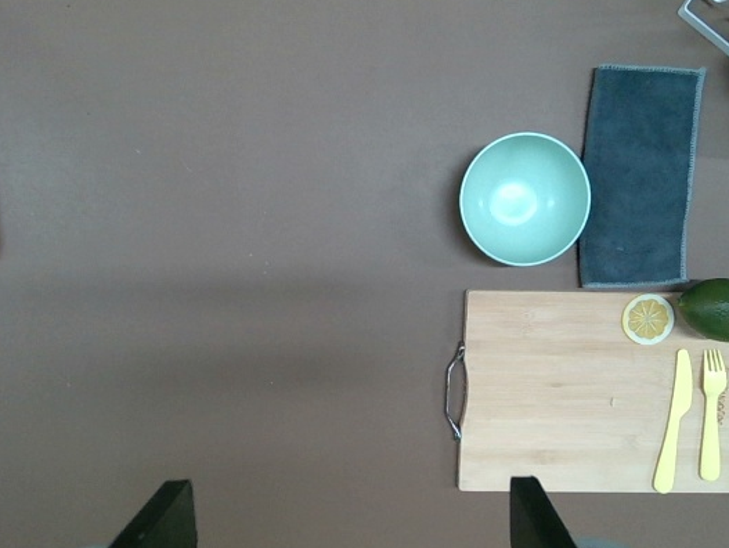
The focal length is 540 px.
**From this vantage point, how far off is the spot at pixel 617,450 in cm?**
60.2 cm

**Depth of the spot at pixel 558,29 from the viewer in cm?**
56.7 cm

**How far does the spot at pixel 403,318 lie from the point of view of this shot in cm?**
60.2 cm

**I'd like the distance from the camera to the spot at pixel 660,237. (in cm)**
58.4 cm

**What depth does the camera see the spot at pixel 368,105 at in cm?**
58.0 cm

**The spot at pixel 697,522 — depth in cm?**
61.6 cm

